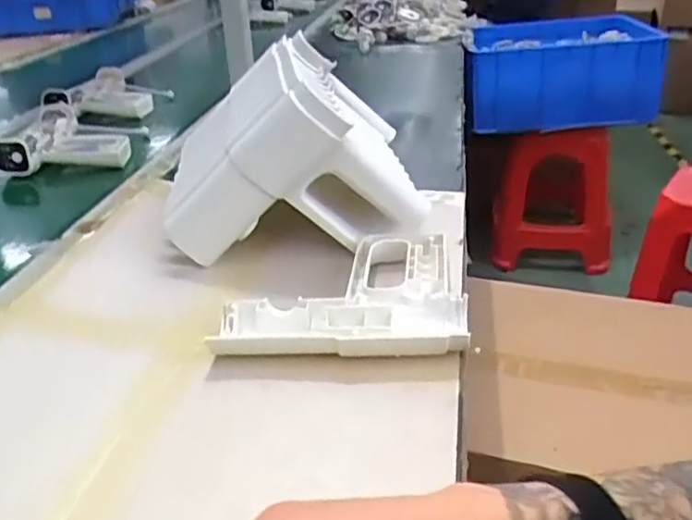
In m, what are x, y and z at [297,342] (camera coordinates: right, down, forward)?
(-0.038, 0.066, 0.533)

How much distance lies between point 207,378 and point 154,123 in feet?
3.054

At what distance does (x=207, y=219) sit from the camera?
0.681 metres

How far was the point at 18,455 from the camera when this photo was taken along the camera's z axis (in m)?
0.476

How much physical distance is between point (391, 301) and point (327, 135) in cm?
17.0

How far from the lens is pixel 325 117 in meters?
0.623

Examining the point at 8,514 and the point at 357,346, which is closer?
the point at 8,514

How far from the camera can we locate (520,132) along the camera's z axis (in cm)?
219.3

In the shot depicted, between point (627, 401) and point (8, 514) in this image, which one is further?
point (627, 401)

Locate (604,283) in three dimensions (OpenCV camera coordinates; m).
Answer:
(0.945, 0.086, 2.445)

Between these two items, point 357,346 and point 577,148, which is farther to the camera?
point 577,148

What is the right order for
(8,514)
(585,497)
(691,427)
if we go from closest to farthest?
1. (585,497)
2. (8,514)
3. (691,427)

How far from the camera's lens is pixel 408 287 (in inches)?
23.59

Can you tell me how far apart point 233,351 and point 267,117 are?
231 mm

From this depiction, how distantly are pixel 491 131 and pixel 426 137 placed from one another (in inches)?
45.17

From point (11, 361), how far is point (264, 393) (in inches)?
8.46

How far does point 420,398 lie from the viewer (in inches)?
19.75

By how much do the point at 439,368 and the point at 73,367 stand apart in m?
0.302

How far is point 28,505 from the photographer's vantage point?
0.443 m

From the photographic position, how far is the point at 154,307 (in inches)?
25.10

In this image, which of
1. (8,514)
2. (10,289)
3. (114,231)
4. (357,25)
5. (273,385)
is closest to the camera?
(8,514)

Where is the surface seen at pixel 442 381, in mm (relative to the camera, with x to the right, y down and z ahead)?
(74, 94, 516)

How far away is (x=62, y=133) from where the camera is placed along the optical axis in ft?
3.693
